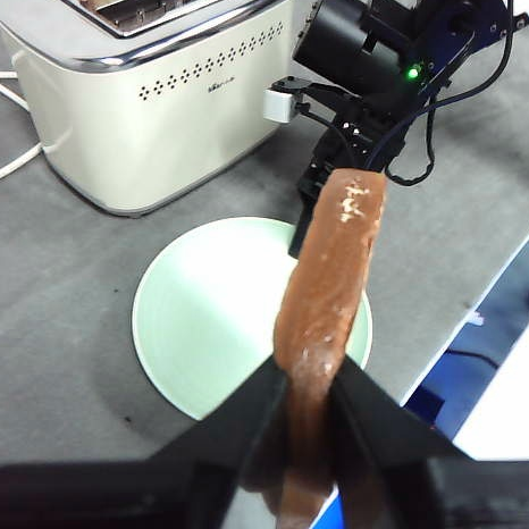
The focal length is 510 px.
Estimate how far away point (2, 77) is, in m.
0.624
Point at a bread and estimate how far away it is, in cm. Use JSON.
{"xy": [328, 268], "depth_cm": 11.5}
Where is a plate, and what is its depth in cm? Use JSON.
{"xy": [209, 313], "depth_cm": 46.5}
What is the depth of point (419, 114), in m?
0.411
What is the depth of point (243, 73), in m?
0.485
